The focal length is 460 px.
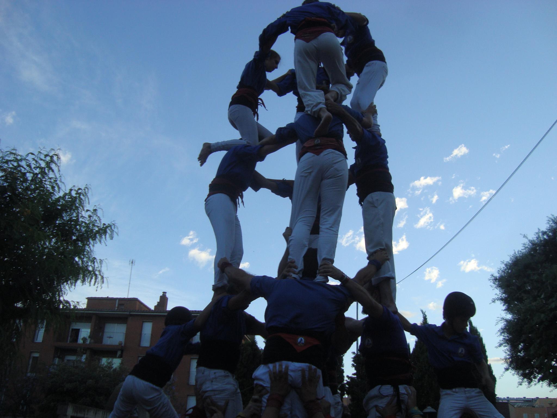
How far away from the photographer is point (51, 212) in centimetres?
1408

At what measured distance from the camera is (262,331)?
5039 mm

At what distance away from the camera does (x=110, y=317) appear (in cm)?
3875

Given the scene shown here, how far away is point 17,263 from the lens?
11.8 metres

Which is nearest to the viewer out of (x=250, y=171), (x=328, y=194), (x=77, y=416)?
(x=328, y=194)

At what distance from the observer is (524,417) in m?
61.2

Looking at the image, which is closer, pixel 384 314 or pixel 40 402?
pixel 384 314

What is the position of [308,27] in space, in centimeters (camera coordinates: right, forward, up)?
(39, 596, 236)

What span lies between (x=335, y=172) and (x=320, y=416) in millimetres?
2541

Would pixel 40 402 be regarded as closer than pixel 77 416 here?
No

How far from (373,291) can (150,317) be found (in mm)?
35514

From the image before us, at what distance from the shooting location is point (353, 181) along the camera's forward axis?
6.28 m

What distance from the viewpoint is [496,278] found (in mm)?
21797

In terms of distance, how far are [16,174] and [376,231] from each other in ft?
37.8

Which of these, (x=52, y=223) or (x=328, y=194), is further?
(x=52, y=223)

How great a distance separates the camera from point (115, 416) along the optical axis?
5.03 metres

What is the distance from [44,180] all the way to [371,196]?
38.1ft

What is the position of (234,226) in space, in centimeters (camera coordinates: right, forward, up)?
(-55, 576, -22)

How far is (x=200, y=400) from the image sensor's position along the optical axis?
15.1 feet

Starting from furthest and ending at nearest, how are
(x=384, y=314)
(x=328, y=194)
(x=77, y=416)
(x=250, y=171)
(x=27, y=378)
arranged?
(x=27, y=378)
(x=77, y=416)
(x=250, y=171)
(x=328, y=194)
(x=384, y=314)

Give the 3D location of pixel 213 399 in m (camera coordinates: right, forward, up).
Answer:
(-0.63, 4.44, -1.84)

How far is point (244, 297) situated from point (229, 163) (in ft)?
7.29

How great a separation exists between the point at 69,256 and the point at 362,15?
10.5 m
